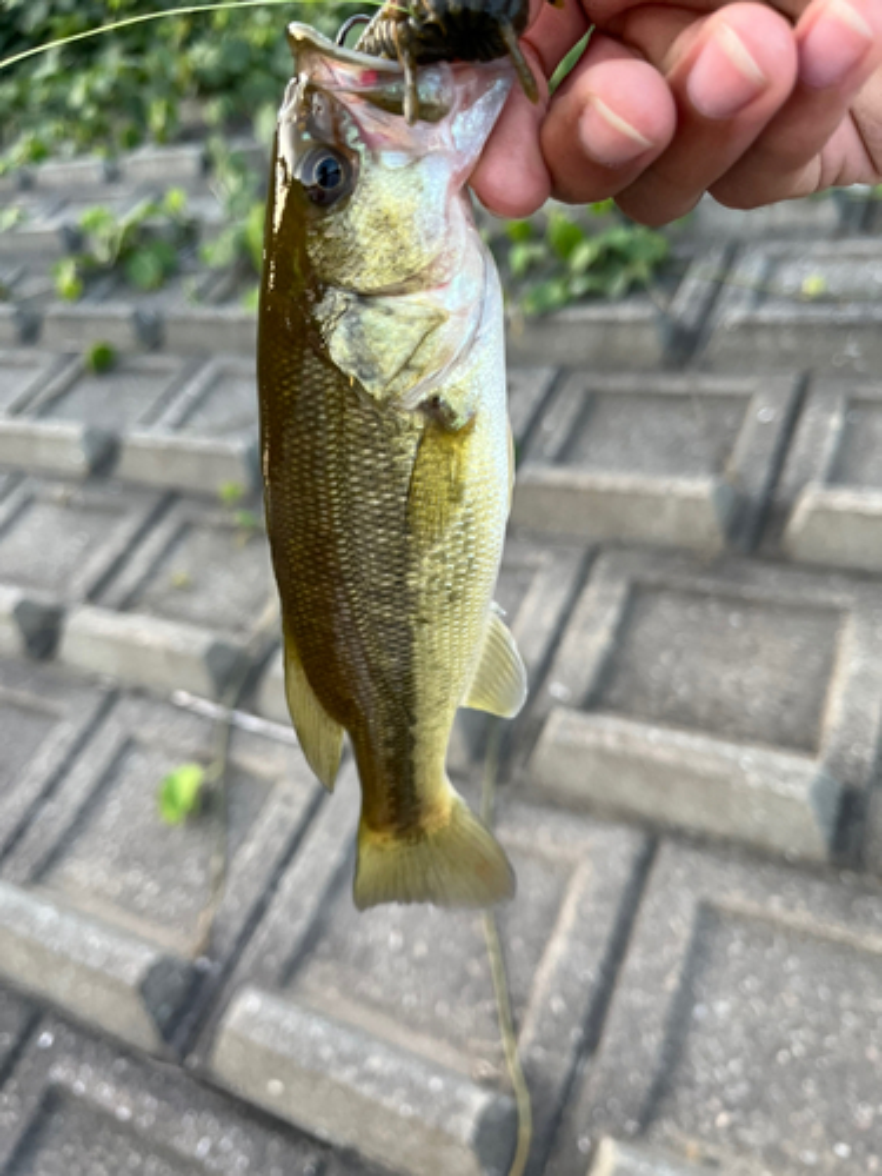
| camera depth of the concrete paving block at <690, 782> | 1.43 metres |
